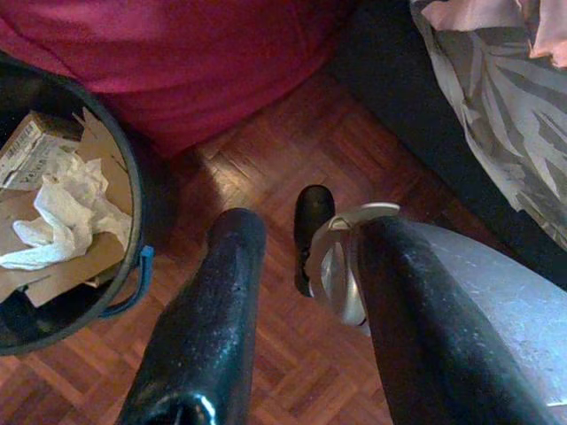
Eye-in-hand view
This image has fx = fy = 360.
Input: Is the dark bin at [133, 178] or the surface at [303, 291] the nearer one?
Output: the dark bin at [133, 178]
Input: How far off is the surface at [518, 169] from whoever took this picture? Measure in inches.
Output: 15.6 in
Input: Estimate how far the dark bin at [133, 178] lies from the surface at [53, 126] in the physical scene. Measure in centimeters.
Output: 21.4 cm
